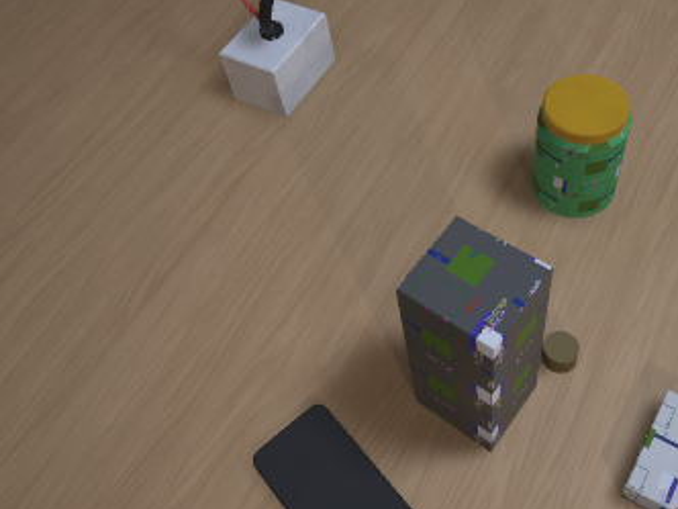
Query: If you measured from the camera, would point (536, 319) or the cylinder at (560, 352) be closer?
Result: Point (536, 319).
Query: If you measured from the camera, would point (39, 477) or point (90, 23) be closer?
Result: Point (39, 477).
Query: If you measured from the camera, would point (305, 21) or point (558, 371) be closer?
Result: Point (558, 371).
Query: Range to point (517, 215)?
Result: Approximately 74.2 centimetres.
